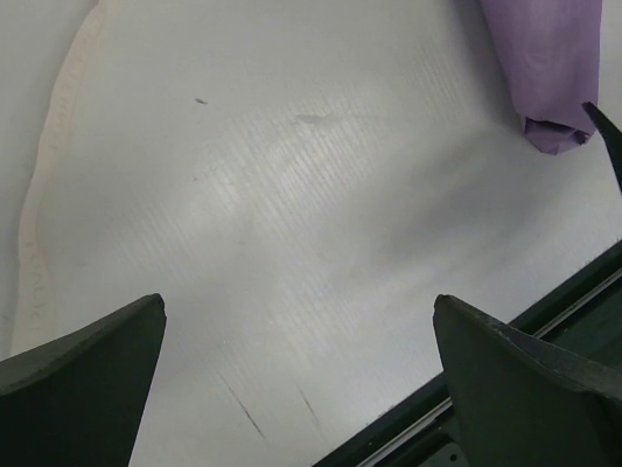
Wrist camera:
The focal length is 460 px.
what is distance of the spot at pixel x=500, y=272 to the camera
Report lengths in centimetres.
Somewhere near 37.8 cm.

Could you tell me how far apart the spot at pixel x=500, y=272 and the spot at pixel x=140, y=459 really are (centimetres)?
That's roughly 30.8 cm.

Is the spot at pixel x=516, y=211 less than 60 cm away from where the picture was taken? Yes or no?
yes

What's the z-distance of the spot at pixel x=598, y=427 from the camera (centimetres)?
6.6 cm.

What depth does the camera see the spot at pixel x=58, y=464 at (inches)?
3.3 in from the camera.

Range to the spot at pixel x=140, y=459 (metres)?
0.304 m or so.

